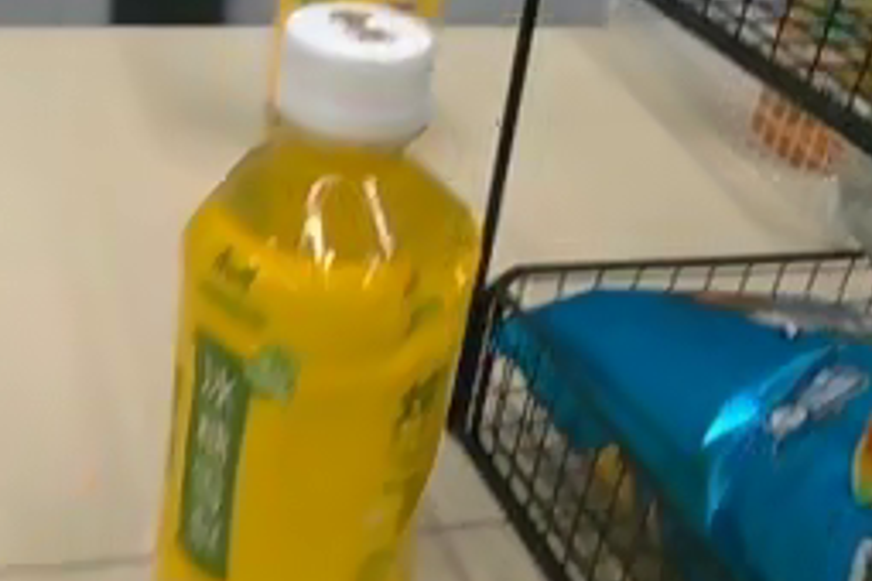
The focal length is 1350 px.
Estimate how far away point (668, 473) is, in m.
0.313
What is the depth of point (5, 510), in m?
0.365
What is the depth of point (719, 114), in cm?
64.6
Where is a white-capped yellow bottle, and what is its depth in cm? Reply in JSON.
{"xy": [329, 258], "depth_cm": 25.5}
